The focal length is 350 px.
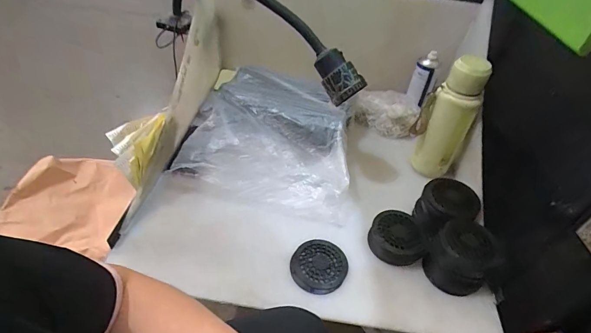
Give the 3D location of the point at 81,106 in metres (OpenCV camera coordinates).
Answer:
(-0.704, -0.197, 1.138)

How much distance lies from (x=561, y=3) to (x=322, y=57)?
3.404 feet

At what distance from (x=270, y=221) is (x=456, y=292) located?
0.35 meters

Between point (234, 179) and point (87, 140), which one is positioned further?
point (87, 140)

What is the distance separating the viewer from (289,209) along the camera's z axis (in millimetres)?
685

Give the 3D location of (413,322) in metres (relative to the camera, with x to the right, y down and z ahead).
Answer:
(0.191, 0.252, 0.561)

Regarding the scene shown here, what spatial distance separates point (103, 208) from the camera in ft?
3.97

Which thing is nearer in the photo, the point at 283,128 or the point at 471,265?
the point at 471,265

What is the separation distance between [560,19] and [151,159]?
1.38m

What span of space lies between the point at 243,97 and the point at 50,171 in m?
0.75

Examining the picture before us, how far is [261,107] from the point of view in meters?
0.80

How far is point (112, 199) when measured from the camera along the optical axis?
1.20m

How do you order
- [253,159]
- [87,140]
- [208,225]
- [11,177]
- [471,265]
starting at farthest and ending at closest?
[11,177] > [87,140] > [253,159] > [208,225] > [471,265]

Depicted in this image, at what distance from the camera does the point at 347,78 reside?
0.63m

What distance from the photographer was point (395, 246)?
0.63 meters

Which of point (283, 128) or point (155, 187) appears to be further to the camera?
point (283, 128)

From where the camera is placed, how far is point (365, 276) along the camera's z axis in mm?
614

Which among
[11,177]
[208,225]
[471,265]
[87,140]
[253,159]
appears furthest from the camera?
[11,177]

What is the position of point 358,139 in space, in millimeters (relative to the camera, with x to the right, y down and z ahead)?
(162, -69, 887)

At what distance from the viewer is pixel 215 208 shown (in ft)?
2.18

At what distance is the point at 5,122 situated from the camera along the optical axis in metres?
1.25

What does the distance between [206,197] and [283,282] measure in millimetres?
225

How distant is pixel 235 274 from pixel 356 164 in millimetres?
455
